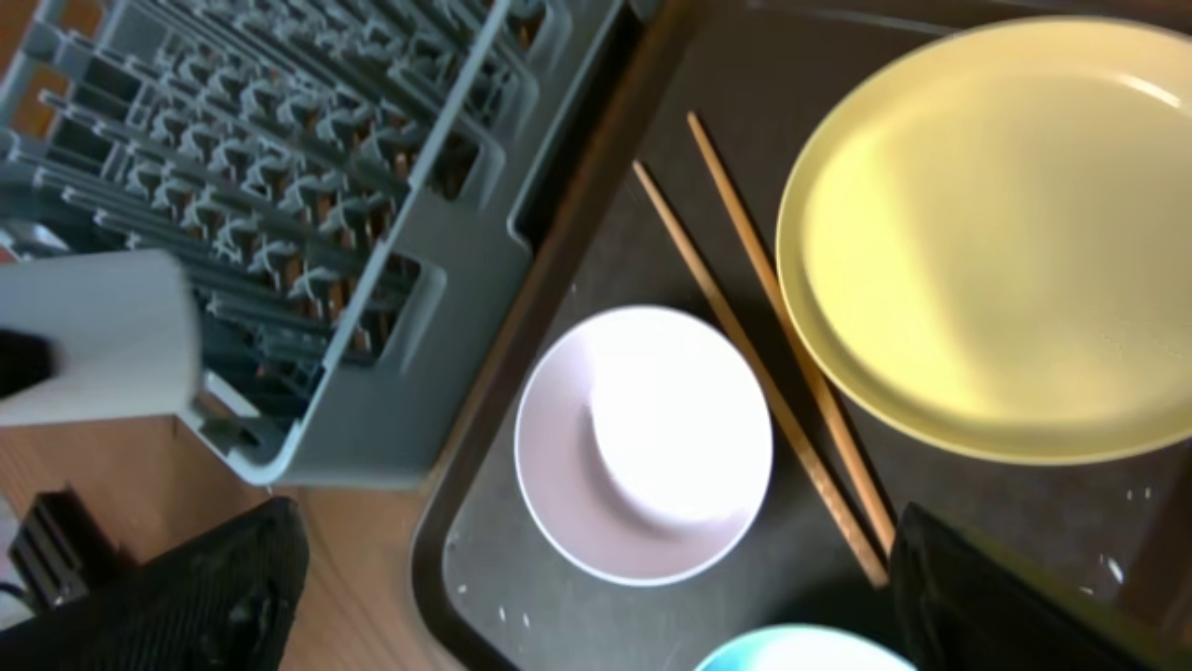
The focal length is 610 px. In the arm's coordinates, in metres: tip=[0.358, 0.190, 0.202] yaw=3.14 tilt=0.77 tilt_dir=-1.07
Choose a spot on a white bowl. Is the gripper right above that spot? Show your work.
White bowl: pixel (643, 438)
Spot straight below the gripper: (781, 502)
Gap right in the image ≈ -0.066 m
Gap up in the image ≈ 0.031 m
Image right, in the arm's axes = (cos(yaw), sin(yaw)) = (cos(3.14), sin(3.14)) = (-1.000, 0.002)
Image up, in the arm's axes = (-sin(yaw), cos(yaw)) = (-0.002, -1.000)
Move = gap right · image right + gap up · image up = -0.066 · (-1.000, 0.002) + 0.031 · (-0.002, -1.000) = (0.066, -0.031) m
New position = tip + move = (0.358, 0.190) + (0.066, -0.031) = (0.424, 0.159) m
Length of the move = √(0.066² + (-0.031)²) = 0.073 m
Lined up (within 0.02 m)? 0.073 ≥ 0.02, so no
